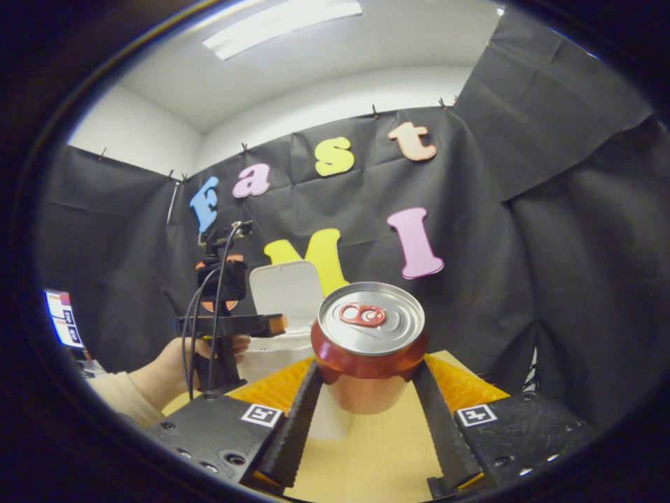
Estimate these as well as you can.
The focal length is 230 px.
Depth reading at point (x=466, y=307) in cm? Answer in JSON.
Answer: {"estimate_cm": 73.2}
Where along the depth axis is the held pop can @ (x=369, y=342), counting from the camera in cm? Answer in JSON.
Answer: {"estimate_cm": 9.3}
how far between the held pop can @ (x=369, y=342) and point (x=466, y=307)
Give it in cm. Answer in JSON.
Answer: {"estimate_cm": 83.0}
please estimate depth for point (x=445, y=226)
Give it in cm. Answer in JSON.
Answer: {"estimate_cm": 78.9}
depth from camera for point (x=284, y=239)
Give it in cm. Answer in JSON.
Answer: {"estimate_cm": 96.6}
How much deeper does point (x=315, y=230) sit in the image than point (x=453, y=209) in cm? Answer in JSON.
Answer: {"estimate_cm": 15.2}
how far away is point (x=536, y=383) from the camera in this shot
Give it in cm. Answer in JSON.
Answer: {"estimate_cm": 52.1}
